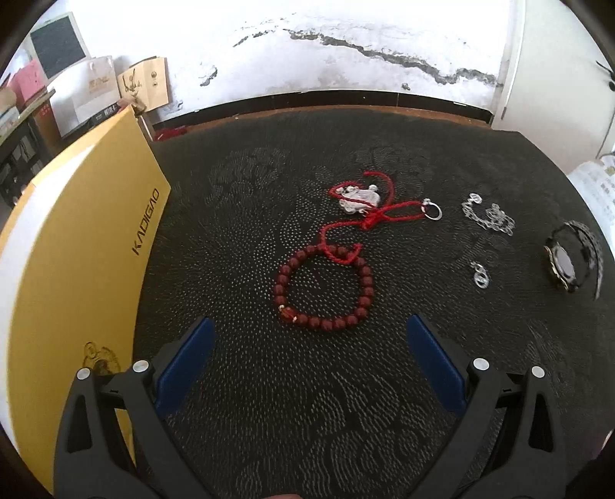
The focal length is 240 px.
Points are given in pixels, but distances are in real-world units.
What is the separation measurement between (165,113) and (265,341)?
5.660 feet

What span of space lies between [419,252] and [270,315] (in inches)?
4.64

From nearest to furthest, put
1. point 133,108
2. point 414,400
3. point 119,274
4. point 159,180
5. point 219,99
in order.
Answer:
1. point 414,400
2. point 119,274
3. point 159,180
4. point 133,108
5. point 219,99

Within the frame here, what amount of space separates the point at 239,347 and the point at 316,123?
278 mm

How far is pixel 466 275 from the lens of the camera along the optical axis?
0.494 feet

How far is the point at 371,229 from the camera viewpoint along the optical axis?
180mm

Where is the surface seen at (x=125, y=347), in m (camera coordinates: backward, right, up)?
(-0.121, -0.132, -0.071)

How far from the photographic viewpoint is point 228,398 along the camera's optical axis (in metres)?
0.117

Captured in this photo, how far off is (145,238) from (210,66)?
1.424 metres

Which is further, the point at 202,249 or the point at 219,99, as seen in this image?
the point at 219,99

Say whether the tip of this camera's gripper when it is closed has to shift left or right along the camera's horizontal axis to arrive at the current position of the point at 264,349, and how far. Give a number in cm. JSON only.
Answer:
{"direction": "left", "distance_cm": 2.7}

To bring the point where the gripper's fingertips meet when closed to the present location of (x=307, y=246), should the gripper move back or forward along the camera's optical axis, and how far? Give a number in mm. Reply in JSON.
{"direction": "forward", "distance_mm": 43}

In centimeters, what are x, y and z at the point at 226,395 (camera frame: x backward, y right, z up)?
(-11.8, -5.0, -9.0)

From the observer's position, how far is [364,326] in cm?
13.9

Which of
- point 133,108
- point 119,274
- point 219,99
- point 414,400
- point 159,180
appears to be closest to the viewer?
point 414,400

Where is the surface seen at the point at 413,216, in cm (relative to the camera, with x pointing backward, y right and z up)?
(-18.2, 8.8, 2.7)

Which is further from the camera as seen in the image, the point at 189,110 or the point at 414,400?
the point at 189,110

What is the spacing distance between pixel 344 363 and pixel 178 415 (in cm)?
11.6

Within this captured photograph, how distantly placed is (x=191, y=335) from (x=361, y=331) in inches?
3.85

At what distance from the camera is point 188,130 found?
1.264 metres

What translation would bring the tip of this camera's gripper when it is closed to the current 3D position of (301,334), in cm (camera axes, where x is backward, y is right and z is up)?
(-0.8, -0.4, -1.8)

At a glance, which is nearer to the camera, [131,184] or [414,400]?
[414,400]

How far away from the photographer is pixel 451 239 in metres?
0.169

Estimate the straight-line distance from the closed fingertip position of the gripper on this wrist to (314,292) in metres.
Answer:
0.025

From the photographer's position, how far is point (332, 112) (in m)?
0.303

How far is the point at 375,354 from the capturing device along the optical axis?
128 millimetres

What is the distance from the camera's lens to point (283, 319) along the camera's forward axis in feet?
0.471
